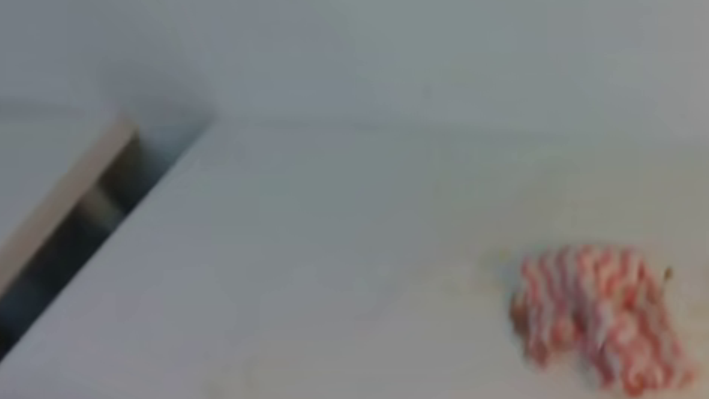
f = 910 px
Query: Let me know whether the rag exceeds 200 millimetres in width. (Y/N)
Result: N
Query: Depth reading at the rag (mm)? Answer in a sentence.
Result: The distance between the lens and the rag is 538 millimetres.
